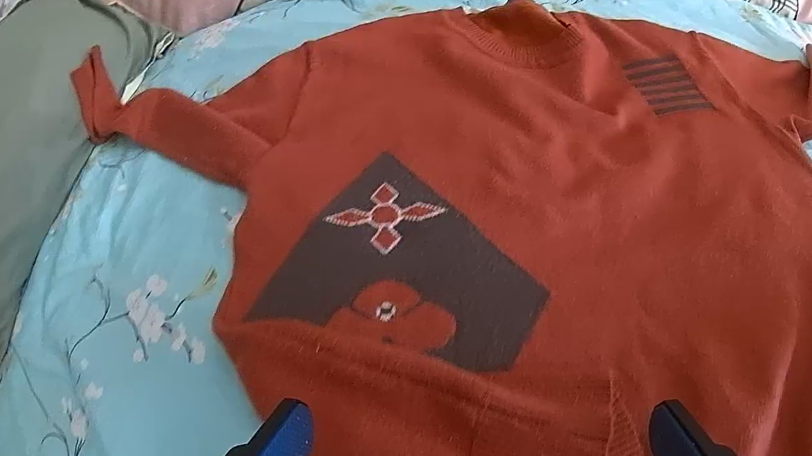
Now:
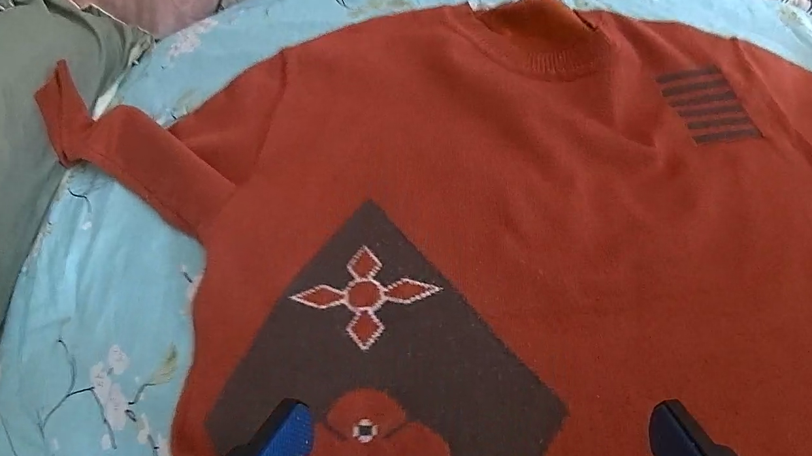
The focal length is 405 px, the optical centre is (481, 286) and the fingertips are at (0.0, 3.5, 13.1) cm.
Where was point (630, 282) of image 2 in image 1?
[599, 209]
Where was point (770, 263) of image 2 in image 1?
[720, 199]
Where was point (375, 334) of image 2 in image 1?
[394, 242]
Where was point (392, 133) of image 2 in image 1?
[402, 106]
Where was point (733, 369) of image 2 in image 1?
[691, 274]
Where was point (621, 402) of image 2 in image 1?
[595, 291]
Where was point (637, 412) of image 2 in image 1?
[609, 299]
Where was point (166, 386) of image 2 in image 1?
[205, 298]
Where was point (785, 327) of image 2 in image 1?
[737, 246]
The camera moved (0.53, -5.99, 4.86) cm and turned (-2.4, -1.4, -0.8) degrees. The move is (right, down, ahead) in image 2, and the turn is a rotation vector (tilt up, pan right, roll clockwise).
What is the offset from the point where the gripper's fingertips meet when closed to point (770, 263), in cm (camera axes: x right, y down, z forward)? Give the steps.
Same point in image 1: (720, 199)
Lens distortion: too large to triangulate
Depth by eye ≈ 20.5 cm
Right of the camera ≈ 18.0 cm
Down from the camera ≈ -1.4 cm
From the fingertips = (right, down, depth) - fingertips = (18.0, -1.4, 20.5) - (0.0, 3.5, 13.1) = (18.0, -4.9, 7.4) cm
Would the fingertips close on that exact spot? no
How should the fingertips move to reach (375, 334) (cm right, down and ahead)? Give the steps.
Same point in image 1: (394, 242)
Lens distortion: small
Corrected for the turn = (394, 242) rotated by (2.4, 1.4, 0.8) degrees = (405, 224)
Shift in y = 224 - 334 = -110 px
Pixels from centre = 224 - 286 = -62 px
Depth = (focal length × move down - pixels from centre × move ahead) / shift = (405 × (-5.99) - (-62) × 4.86) / (-110) = (-2425.95 - (-301.32)) / (-110) = -2124.63 / (-110) = 19.3 cm
Right of the camera ≈ -5.2 cm
Down from the camera ≈ 2.4 cm
From the fingertips = (right, down, depth) - fingertips = (-5.2, 2.4, 19.3) - (0.0, 3.5, 13.1) = (-5.2, -1.1, 6.2) cm
Would the fingertips close on that exact spot? no
